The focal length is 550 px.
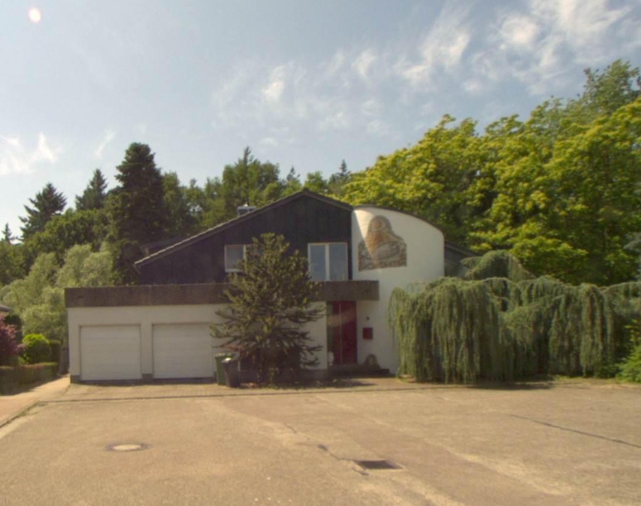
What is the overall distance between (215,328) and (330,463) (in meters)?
11.8

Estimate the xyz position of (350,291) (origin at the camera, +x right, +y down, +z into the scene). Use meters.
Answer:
(0.91, 1.48, 21.00)

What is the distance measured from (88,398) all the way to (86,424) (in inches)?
209

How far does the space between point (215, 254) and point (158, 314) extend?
3.66 meters

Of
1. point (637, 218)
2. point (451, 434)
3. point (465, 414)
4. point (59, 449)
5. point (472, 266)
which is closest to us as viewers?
point (59, 449)

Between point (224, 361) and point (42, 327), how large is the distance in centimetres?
4783

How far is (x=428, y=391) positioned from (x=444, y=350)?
2734 mm

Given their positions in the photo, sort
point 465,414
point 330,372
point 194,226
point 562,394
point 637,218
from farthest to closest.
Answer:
point 194,226 > point 637,218 > point 330,372 > point 562,394 > point 465,414

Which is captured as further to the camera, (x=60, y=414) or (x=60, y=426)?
(x=60, y=414)

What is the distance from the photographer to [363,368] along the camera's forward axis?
2090cm

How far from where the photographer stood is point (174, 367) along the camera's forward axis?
19364 mm

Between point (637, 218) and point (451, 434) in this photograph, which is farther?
point (637, 218)

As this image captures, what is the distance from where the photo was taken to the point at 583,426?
1069 cm

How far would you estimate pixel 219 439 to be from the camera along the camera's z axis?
8990 mm

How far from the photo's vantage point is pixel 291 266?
19.5m

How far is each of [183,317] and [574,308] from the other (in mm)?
12908

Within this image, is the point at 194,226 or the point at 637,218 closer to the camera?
the point at 637,218

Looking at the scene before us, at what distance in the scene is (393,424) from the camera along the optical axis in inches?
428

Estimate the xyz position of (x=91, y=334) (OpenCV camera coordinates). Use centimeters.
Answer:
(-852, 289, 1888)

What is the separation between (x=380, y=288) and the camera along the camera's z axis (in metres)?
21.7

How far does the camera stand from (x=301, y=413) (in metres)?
12.3

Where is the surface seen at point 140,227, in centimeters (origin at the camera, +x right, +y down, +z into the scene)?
(-1480, -232, 4338)

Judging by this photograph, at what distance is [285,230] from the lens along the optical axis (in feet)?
74.1
